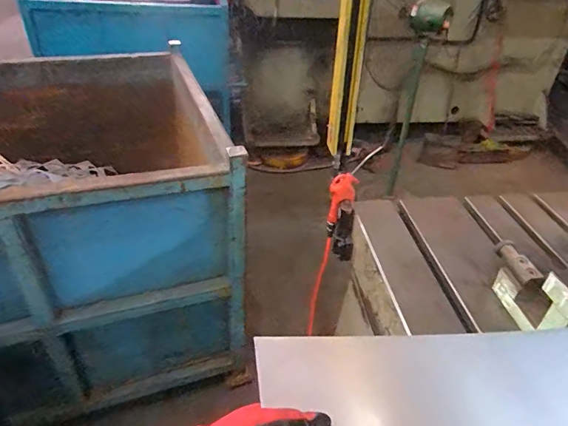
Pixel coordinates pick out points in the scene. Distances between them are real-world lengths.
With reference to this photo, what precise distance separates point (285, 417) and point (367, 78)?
2104mm

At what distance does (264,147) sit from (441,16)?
1172 millimetres

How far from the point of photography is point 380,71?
219.3 cm

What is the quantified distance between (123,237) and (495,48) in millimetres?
2410

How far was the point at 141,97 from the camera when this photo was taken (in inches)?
65.58

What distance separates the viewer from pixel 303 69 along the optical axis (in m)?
2.358

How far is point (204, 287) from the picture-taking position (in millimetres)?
1294

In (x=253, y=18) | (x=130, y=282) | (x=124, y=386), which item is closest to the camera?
(x=130, y=282)

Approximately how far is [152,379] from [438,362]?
46.21 inches

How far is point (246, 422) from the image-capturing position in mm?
349

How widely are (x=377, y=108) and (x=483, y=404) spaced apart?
2.340 meters

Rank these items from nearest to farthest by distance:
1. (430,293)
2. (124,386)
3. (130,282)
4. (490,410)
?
(490,410) → (430,293) → (130,282) → (124,386)

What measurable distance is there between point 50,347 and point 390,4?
6.571ft

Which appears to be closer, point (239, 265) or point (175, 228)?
point (175, 228)

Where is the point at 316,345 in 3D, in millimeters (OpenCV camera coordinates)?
(35, 142, 449)

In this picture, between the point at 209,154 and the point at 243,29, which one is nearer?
the point at 209,154

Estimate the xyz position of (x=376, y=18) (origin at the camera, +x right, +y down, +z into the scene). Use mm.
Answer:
(418, -886, 1897)

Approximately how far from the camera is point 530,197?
1127 mm

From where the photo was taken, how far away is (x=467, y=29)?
7.779 ft

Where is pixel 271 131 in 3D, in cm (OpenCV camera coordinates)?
(-7.4, -49.4, 252.5)

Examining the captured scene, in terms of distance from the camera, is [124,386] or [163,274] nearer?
[163,274]

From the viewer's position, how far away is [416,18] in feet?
6.122

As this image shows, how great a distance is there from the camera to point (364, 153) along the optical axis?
269.4 centimetres
